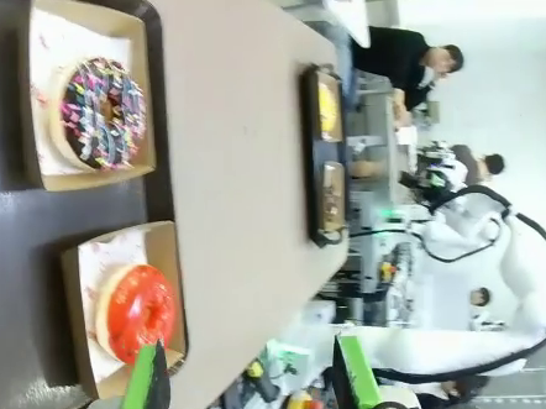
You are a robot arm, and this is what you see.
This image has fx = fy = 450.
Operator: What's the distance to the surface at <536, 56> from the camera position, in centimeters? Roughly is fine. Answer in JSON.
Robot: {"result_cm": 400}
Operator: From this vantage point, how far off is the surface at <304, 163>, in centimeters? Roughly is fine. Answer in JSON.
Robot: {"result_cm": 90}
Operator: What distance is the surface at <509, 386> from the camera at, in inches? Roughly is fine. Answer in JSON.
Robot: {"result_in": 175}
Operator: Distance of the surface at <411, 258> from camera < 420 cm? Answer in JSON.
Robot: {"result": true}
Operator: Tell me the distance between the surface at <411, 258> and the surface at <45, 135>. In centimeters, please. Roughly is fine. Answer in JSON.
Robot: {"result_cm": 305}
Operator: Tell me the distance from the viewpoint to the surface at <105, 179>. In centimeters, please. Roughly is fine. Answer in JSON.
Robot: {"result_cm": 36}
